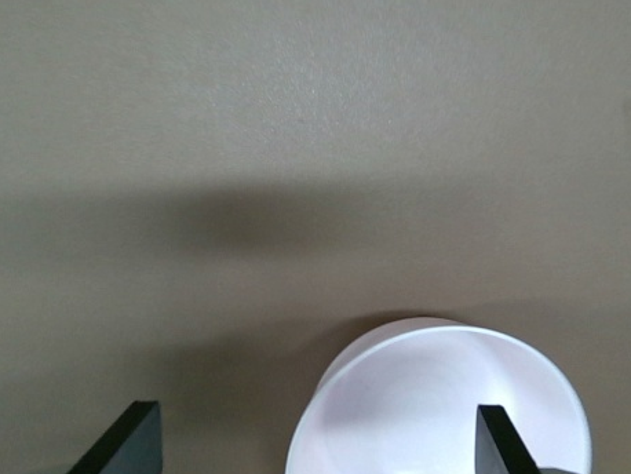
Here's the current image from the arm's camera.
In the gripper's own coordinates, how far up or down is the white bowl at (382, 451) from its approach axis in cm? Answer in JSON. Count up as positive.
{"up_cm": -5.6}
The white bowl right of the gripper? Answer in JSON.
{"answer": true}
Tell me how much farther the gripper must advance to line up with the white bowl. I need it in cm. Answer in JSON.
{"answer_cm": 7.8}
